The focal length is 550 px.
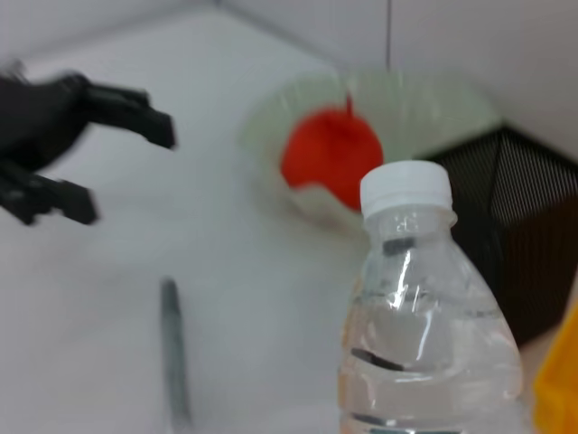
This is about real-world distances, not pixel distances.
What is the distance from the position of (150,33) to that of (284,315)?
1.993 ft

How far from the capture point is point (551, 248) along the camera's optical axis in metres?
0.29

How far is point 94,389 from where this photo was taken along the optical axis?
354 mm

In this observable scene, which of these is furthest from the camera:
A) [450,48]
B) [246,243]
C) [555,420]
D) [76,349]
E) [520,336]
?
[450,48]

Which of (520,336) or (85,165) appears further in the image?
(85,165)

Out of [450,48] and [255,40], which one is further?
[255,40]

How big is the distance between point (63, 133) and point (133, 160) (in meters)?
0.23

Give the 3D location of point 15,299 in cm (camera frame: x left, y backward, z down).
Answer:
(21.7, -42.8, 6.3)

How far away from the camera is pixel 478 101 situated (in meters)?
0.52

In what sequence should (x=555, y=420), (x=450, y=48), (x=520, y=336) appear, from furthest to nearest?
(x=450, y=48), (x=520, y=336), (x=555, y=420)

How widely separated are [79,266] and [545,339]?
35.5 cm

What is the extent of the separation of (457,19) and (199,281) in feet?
1.10

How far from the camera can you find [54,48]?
77.4 centimetres

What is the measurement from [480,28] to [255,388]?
1.212ft

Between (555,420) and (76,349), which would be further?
(76,349)

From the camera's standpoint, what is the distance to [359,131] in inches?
17.60

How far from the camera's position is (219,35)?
90.5 centimetres

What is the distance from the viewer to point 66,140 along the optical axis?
1.215 feet

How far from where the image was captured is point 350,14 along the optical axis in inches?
24.89

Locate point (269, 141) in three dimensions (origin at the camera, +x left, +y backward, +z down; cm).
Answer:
(2.3, -49.9, -7.0)

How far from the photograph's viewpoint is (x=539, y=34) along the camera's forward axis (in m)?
0.45

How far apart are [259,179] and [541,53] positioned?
0.27 metres

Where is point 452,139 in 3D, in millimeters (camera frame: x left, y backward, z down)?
(-145, -508, -73)
